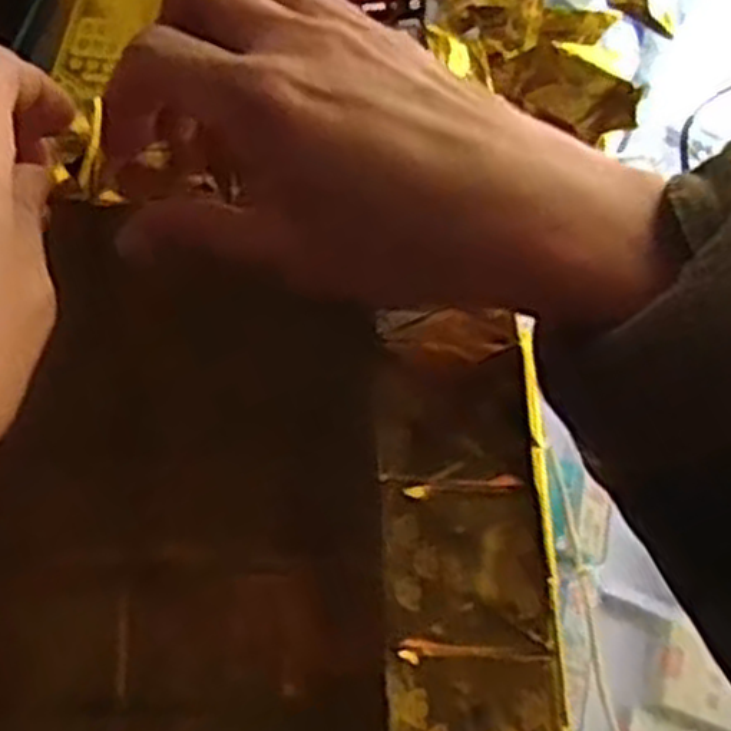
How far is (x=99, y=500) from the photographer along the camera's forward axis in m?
0.520

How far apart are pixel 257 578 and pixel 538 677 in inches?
11.13

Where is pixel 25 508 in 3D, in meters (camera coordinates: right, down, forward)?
(-0.160, 0.067, 0.503)

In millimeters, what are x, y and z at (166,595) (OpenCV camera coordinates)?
(-97, 111, 528)

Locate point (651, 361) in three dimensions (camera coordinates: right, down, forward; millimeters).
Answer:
(68, -1, 269)

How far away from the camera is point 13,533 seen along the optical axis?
0.500m

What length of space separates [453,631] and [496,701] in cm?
1.9

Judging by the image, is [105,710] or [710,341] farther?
[105,710]

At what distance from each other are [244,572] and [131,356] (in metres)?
0.120

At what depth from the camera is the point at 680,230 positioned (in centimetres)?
26.9

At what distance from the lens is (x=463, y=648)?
27.7 cm

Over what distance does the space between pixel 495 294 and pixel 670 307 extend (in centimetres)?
4.1

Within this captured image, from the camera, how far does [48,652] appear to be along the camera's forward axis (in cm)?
50.0

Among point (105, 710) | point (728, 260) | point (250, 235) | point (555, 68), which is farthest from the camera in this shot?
point (555, 68)

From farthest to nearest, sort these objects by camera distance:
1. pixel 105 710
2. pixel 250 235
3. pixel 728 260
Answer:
pixel 105 710 → pixel 250 235 → pixel 728 260

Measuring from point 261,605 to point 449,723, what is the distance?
10.97 inches

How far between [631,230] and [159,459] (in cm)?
31.9

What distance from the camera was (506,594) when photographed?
28.4 centimetres

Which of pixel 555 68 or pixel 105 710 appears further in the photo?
pixel 555 68

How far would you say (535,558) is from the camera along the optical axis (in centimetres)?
29.0

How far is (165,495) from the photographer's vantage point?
1.744 ft

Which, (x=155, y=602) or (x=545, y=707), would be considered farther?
(x=155, y=602)

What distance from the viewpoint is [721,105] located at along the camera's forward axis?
900 mm
